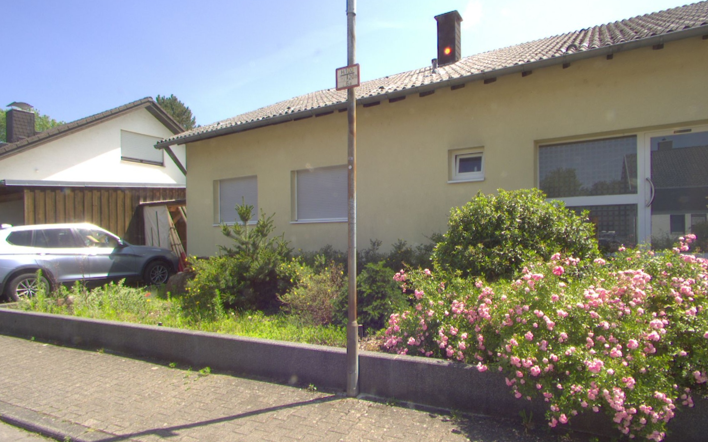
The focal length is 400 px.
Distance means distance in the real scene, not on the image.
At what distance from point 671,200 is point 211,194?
10.2m

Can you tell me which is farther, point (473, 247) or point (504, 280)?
point (473, 247)

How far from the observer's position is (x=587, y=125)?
21.5ft

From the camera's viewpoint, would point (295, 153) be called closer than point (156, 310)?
No

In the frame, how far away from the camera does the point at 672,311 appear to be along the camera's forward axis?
2.90m

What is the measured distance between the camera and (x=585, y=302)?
3.12m

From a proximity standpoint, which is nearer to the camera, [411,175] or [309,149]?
[411,175]

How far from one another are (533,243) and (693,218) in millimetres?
3781

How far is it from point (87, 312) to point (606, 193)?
8.50 metres

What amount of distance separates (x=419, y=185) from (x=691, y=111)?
4.27 meters

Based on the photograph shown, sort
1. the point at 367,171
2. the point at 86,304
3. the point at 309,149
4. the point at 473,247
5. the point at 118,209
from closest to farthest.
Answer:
the point at 473,247 → the point at 86,304 → the point at 367,171 → the point at 309,149 → the point at 118,209

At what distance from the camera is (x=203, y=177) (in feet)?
37.6

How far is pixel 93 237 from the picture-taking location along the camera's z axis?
35.6 ft

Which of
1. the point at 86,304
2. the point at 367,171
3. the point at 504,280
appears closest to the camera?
the point at 504,280

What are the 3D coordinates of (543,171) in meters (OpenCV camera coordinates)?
(3.39, -0.85, 7.25)

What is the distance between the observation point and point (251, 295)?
698 centimetres

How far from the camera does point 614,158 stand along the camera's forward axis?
22.0ft

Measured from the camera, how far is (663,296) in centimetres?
301

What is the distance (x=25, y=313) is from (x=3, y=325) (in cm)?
66

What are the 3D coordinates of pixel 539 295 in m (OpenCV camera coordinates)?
(1.52, 0.59, 3.29)

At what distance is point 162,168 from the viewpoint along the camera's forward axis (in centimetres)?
1799

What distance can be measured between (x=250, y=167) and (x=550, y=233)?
25.9 ft

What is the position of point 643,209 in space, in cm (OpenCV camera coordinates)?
(458, -18, 640)
